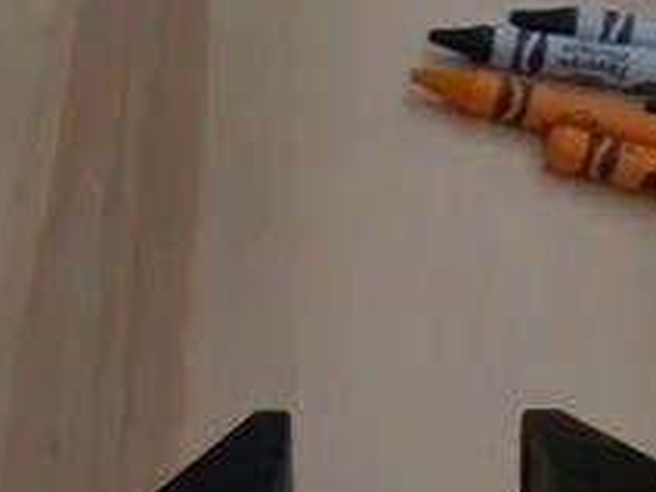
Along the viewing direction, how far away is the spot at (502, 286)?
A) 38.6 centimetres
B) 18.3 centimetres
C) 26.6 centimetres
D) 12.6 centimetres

B) 18.3 centimetres

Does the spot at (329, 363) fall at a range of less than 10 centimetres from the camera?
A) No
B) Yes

A) No

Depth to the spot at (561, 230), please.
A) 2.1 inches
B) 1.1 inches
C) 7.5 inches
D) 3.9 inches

C) 7.5 inches

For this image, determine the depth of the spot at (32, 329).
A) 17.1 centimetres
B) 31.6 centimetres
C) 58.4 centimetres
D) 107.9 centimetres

A) 17.1 centimetres

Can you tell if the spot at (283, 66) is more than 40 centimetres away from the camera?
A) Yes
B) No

B) No

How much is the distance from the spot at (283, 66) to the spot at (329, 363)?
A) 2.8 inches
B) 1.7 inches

A) 2.8 inches

